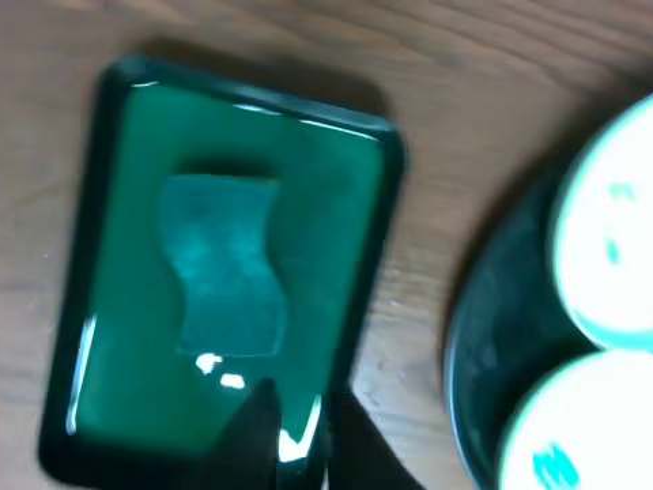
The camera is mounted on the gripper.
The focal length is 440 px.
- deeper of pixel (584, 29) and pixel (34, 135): pixel (584, 29)
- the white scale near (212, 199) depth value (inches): not in this picture
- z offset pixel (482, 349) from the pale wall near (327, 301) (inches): not in view
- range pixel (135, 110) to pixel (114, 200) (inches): 2.3
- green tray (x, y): (79, 339)
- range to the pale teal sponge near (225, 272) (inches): 10.9
